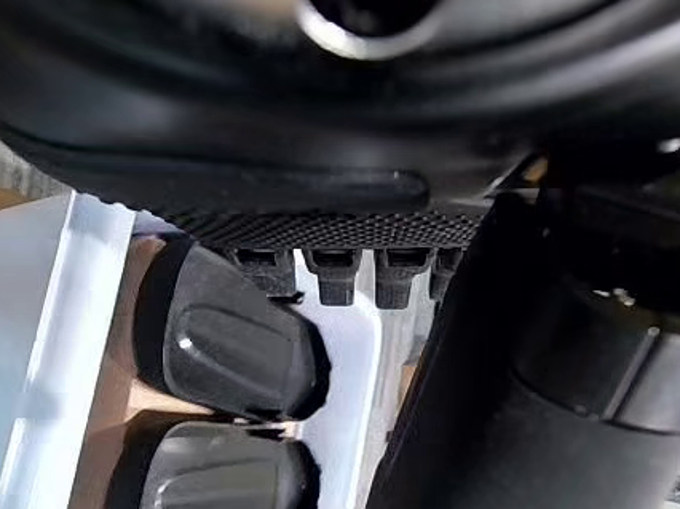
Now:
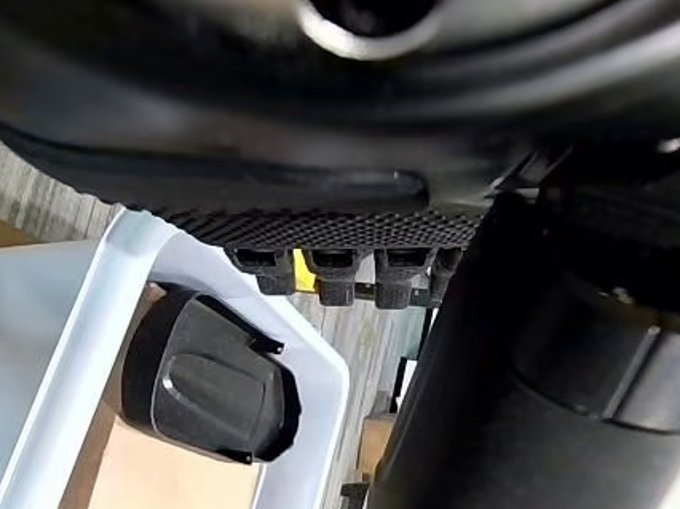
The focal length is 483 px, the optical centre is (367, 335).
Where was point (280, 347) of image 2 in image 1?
[300, 296]
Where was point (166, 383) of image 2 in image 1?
[183, 342]
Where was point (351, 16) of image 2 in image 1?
on the gripper
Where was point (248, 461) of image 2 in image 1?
[279, 419]
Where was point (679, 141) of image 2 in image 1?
on the gripper
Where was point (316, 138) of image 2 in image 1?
on the gripper
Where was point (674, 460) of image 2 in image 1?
on the gripper
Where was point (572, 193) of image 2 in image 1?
on the gripper
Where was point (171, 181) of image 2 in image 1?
on the gripper
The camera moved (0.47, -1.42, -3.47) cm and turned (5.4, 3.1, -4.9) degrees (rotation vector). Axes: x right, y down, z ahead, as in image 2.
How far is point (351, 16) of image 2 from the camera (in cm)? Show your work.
Same point in image 1: it moves with the camera, so can't triangulate
Depth ≈ 4.9 cm
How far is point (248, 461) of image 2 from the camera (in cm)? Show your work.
Same point in image 1: (279, 419)
Lens distortion: small
Without the rotation = (279, 419) rotated by (-5.4, -3.1, 4.9) degrees = (240, 459)
Parallax in x = 240 − 248 = -8 px, too small to triangulate
Depth ≈ 53.9 cm
